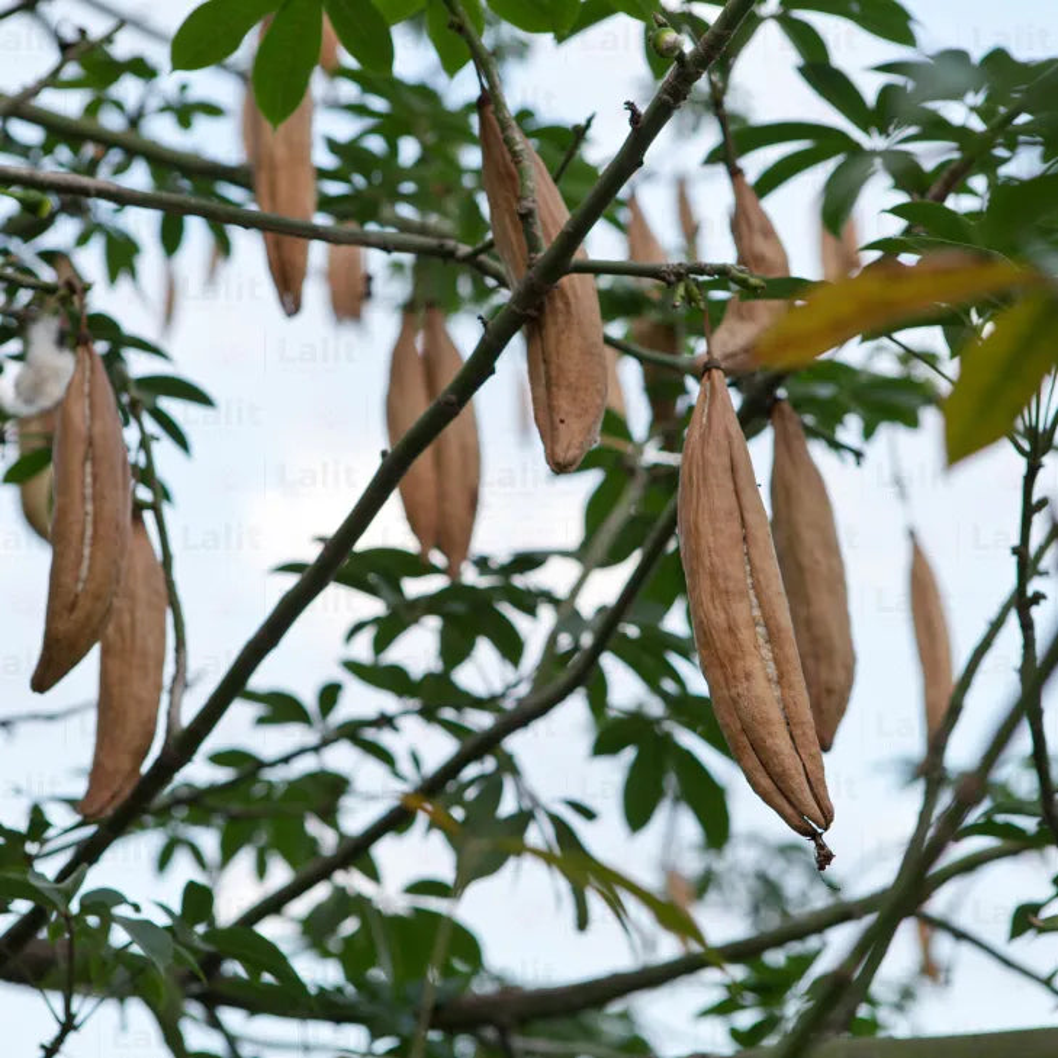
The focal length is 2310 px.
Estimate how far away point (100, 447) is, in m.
0.908
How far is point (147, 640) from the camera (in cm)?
93.8
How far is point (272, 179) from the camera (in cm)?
110.4
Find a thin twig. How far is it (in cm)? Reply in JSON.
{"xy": [1029, 623], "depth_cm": 82.9}
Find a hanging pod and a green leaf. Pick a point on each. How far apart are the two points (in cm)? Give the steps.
Hanging pod: at (745, 617), depth ≈ 69.3 cm
Green leaf: at (254, 954), depth ≈ 97.5 cm
Gap across the image ≈ 23.7 cm
Depth gap = 97.5 - 69.3 = 28.2 cm
Total distance = √(gap across the image² + depth gap²) = √(23.7² + 28.2²) = 36.8 cm
